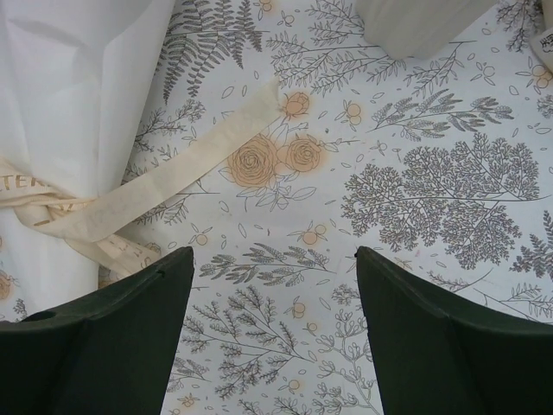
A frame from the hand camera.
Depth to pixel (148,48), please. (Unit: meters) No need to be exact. In camera coordinates, pixel (148,48) has a depth of 0.22 m.
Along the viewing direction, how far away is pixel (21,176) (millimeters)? From where the picture was taken, pixel (21,176) is about 212 mm away.
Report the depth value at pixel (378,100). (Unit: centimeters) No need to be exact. The camera sees pixel (378,100) at a depth of 26 cm.
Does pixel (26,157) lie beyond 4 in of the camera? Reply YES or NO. YES
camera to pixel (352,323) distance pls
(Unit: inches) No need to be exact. Pixel (352,323) is at a depth of 11 in.
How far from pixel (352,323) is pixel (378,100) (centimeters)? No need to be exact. In the real scene, pixel (378,100) and pixel (352,323) are separated by 18 cm, point to point.
